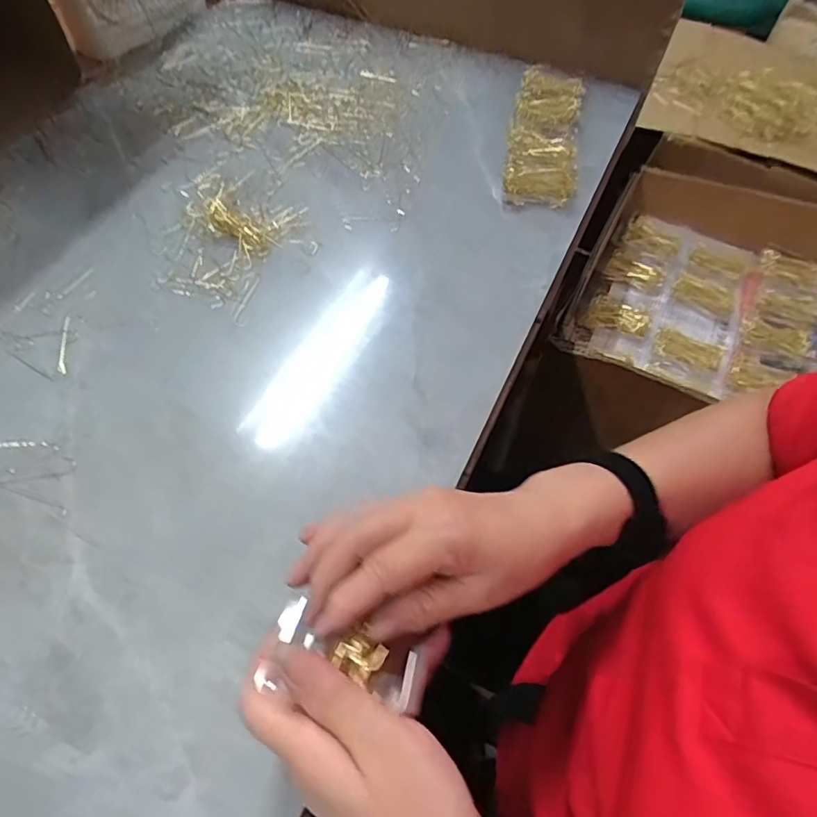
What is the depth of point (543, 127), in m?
0.57
